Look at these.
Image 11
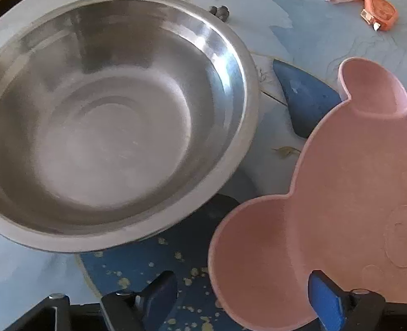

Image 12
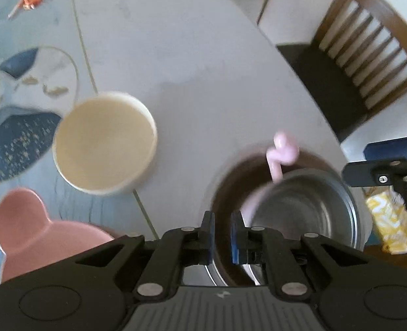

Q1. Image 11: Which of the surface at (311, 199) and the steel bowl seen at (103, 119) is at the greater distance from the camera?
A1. steel bowl seen at (103, 119)

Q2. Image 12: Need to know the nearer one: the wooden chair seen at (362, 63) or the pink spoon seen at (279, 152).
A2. pink spoon

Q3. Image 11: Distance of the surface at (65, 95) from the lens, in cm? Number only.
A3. 22.5

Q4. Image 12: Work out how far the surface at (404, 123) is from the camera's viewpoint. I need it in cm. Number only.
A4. 73.4

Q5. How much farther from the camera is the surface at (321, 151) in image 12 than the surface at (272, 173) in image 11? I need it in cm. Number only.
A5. 11.8

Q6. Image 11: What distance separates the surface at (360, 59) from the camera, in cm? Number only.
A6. 23.4

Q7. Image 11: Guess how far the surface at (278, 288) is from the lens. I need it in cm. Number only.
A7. 15.6

